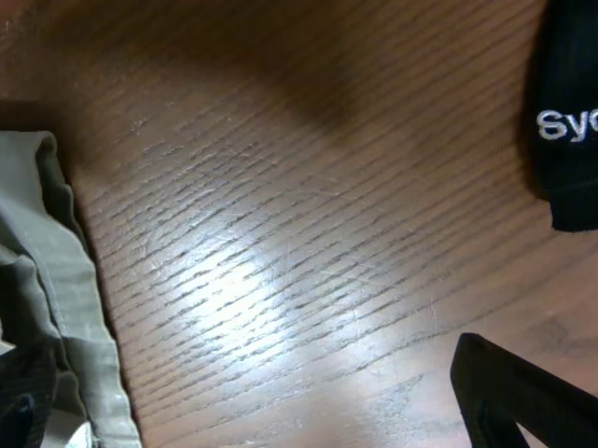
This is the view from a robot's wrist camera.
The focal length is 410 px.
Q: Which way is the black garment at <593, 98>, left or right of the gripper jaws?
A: Right.
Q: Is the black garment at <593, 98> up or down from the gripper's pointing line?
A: Up.
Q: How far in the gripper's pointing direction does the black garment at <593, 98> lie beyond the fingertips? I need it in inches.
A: Roughly 2.0 inches.
